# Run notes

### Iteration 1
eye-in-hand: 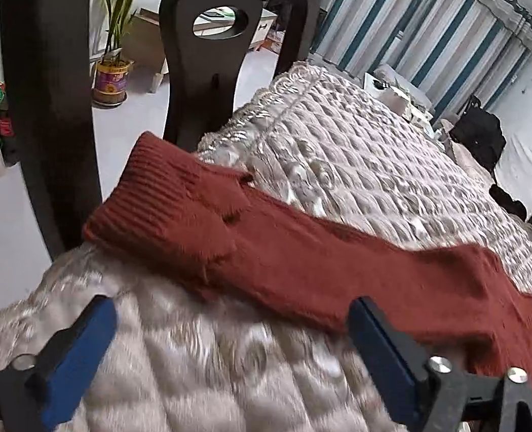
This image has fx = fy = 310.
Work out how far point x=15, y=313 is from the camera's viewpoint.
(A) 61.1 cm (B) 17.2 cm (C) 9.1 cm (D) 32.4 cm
C
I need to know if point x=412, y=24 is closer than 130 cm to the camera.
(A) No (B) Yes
A

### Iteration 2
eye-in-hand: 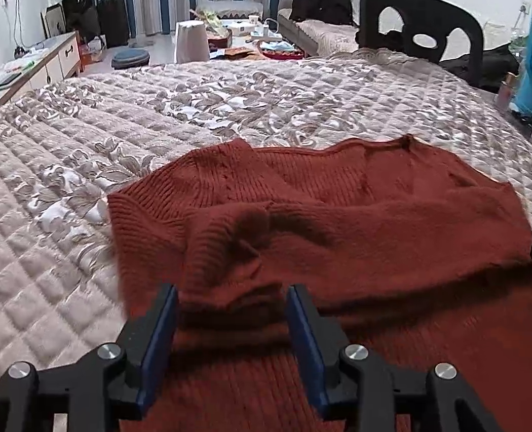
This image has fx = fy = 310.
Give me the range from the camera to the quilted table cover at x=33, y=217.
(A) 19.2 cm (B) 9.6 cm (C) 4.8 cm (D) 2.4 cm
A
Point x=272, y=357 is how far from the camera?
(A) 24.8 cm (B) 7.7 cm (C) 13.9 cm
C
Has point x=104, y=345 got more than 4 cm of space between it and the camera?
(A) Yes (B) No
A
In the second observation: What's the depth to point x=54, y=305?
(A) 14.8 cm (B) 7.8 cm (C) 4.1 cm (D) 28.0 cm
A
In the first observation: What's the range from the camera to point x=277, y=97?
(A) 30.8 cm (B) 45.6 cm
A

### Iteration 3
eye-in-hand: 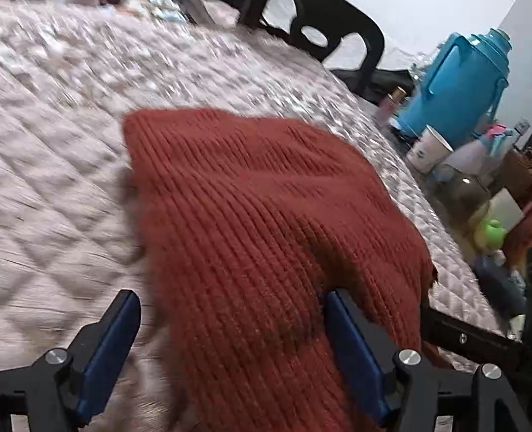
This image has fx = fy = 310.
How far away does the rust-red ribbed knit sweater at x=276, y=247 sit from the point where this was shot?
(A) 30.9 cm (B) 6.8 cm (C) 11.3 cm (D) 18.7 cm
C

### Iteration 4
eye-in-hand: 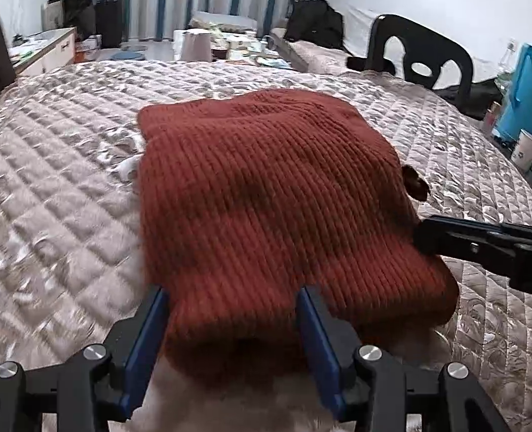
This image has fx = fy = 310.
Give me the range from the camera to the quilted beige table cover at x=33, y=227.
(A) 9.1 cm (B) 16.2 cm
B
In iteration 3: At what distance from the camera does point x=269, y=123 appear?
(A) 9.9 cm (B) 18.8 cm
B
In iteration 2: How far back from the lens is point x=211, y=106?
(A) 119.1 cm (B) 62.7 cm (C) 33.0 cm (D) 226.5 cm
C
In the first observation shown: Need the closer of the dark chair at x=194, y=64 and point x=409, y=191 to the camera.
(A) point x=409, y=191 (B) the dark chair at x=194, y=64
B
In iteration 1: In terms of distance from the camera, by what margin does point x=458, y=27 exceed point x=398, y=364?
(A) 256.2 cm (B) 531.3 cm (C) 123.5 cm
A
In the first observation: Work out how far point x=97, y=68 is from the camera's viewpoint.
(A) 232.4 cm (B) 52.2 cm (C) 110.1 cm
C
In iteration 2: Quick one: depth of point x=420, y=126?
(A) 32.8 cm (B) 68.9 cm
A
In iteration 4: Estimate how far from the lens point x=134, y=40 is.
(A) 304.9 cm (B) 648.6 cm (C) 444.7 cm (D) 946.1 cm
A
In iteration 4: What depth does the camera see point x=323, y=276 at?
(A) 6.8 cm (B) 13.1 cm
B
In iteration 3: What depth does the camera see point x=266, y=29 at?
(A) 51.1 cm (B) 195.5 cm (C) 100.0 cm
A
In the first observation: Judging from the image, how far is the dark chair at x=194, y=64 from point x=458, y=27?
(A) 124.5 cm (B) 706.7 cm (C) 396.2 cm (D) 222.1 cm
C
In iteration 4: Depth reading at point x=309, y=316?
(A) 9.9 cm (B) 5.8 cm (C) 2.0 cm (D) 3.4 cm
A
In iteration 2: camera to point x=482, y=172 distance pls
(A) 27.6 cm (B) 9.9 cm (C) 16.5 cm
A
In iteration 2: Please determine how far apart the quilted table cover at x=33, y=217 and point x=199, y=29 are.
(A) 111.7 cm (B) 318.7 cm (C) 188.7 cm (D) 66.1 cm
A
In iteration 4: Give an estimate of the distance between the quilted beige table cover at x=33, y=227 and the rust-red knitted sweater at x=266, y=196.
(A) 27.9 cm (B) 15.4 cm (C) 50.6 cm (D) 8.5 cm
B
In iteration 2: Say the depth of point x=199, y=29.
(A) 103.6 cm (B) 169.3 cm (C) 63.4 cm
A
